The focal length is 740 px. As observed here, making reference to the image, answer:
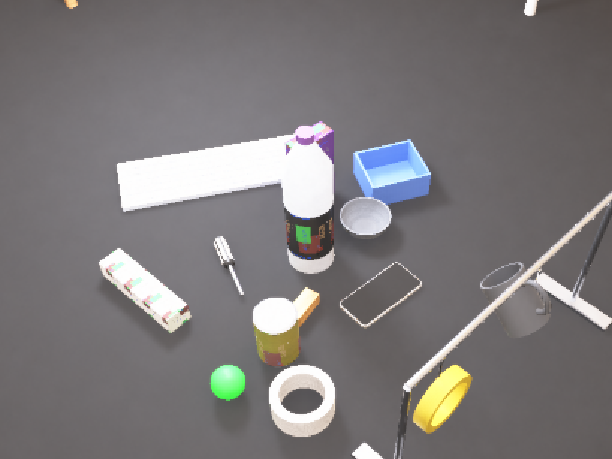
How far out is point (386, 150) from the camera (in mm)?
1565

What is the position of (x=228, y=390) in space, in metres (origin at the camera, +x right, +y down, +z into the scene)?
(-0.126, 0.262, 1.200)

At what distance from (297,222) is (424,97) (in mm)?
606

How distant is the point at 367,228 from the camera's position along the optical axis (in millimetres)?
1478

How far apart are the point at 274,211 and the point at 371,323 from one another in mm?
338

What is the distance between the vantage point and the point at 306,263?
139.1 cm

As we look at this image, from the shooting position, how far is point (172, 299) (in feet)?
4.368

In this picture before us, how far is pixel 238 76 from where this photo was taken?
5.965 feet

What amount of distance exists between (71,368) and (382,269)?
0.581 metres

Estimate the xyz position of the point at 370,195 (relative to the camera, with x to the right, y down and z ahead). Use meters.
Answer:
(0.131, -0.070, 1.503)

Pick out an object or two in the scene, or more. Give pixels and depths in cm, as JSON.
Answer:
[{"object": "bowl", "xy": [365, 217], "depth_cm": 149.6}, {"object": "mug", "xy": [521, 305], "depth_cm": 109.0}, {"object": "bin", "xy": [392, 169], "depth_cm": 158.8}, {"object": "bottle", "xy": [308, 204], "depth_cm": 127.0}]

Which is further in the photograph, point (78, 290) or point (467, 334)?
point (78, 290)

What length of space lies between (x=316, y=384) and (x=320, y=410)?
68 millimetres

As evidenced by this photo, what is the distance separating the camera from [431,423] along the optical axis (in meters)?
0.987

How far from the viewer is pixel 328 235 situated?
1.353 meters

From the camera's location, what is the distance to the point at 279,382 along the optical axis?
1.201 meters
